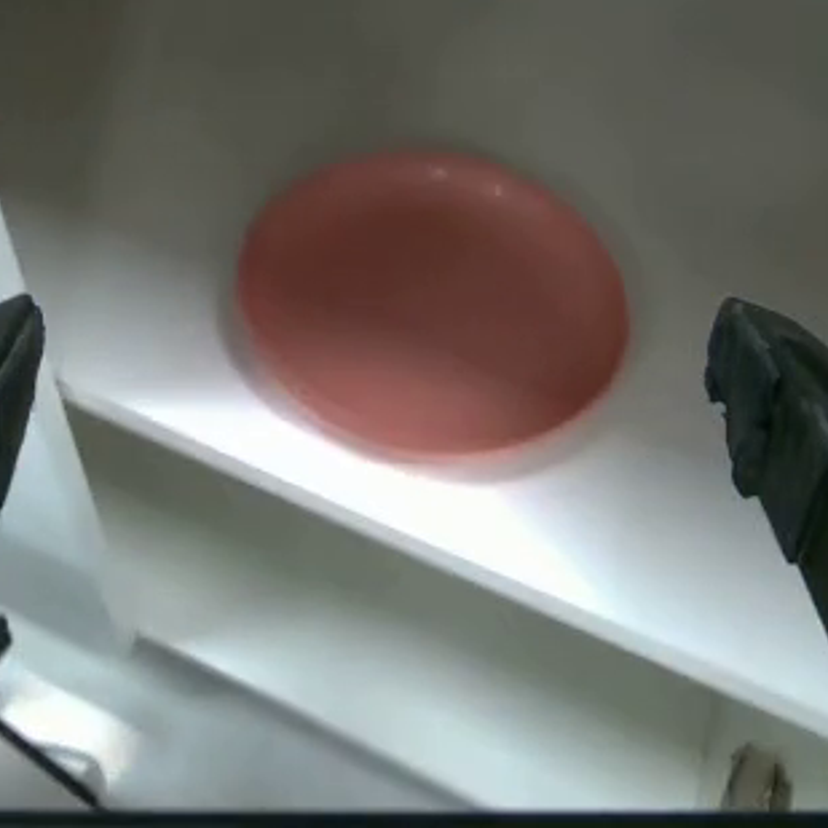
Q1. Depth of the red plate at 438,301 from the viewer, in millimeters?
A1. Close to 356 millimeters.

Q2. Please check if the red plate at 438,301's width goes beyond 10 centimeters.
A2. yes

